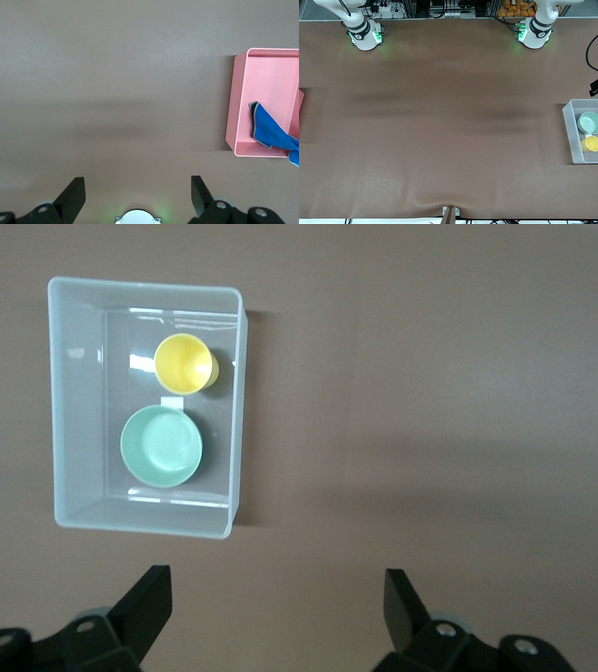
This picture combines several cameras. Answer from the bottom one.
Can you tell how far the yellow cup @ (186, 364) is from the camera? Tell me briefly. Approximately 54.6 cm.
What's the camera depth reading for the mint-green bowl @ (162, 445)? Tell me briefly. I'd say 57.0 cm.
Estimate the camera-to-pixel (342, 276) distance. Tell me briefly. I'd estimate 52.9 cm.
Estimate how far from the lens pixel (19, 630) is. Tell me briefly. 10.1 cm from the camera.
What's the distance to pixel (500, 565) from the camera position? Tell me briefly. Roughly 58.4 cm from the viewpoint.
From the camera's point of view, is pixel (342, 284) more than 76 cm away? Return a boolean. False
